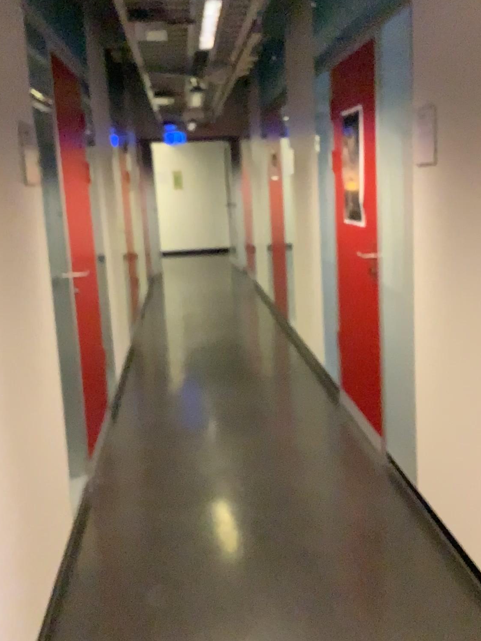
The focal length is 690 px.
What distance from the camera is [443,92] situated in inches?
96.1

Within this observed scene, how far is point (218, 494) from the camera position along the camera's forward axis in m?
3.33

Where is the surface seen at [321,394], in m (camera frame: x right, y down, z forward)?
(0.56, 0.51, 4.83)

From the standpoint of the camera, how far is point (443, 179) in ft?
8.20

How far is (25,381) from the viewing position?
7.36 feet

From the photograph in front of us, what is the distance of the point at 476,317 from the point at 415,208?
2.24 ft

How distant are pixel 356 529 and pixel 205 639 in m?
0.89

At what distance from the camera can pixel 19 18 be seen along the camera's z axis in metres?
2.42

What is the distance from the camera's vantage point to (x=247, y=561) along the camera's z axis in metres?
2.74

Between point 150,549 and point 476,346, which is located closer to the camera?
point 476,346

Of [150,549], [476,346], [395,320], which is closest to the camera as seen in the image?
[476,346]

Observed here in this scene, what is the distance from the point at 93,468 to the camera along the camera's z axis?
3588 mm

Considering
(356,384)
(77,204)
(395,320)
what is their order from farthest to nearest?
(356,384), (77,204), (395,320)

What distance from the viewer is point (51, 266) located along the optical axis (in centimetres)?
280

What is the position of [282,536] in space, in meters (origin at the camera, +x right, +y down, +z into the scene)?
(0.18, 0.89, 2.92)

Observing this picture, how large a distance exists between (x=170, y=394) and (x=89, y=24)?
8.35 feet

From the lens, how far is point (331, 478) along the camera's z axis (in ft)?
11.3

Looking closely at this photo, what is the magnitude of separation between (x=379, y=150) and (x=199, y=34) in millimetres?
1276

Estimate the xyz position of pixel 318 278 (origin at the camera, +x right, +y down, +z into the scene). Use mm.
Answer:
(545, -292, 4840)

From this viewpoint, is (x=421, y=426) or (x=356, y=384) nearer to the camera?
(x=421, y=426)

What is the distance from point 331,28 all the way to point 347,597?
3.56m

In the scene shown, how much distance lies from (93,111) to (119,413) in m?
1.88

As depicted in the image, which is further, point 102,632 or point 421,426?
point 421,426
